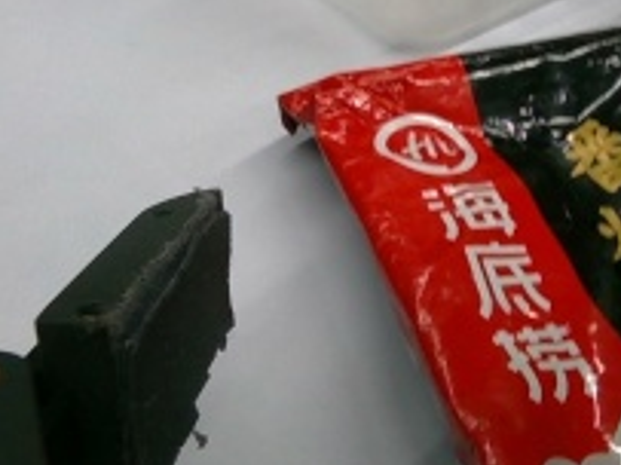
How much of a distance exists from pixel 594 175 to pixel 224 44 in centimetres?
15.2

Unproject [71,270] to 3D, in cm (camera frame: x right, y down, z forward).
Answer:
(-6.4, 1.0, 19.1)

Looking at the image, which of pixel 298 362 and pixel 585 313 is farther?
pixel 298 362

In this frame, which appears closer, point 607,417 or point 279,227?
point 607,417

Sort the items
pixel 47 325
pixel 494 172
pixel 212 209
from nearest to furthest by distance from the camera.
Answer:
pixel 47 325 < pixel 212 209 < pixel 494 172

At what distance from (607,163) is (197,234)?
0.124 metres

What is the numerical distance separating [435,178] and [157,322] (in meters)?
0.099

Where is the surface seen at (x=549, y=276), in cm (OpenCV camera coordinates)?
(5.2, 1.0, 14.0)

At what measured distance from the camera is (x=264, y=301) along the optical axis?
17.7 cm

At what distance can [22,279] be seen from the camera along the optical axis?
19.1 cm

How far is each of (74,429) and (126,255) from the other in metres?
0.020

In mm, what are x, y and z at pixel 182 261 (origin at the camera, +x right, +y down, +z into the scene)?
(-15, 3, 83)

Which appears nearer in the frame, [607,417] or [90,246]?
[607,417]

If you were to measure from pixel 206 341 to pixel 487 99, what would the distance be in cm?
12.1

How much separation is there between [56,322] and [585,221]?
12.5cm

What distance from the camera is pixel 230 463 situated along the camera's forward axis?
0.492 feet

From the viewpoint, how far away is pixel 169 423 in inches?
3.07

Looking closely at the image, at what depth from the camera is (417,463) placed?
0.144 meters

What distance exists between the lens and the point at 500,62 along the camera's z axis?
0.182 metres

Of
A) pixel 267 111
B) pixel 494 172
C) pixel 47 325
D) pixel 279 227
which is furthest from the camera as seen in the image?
pixel 267 111

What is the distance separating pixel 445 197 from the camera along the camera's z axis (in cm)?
15.4

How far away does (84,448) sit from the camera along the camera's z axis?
71 mm

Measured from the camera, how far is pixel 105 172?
21.6 centimetres
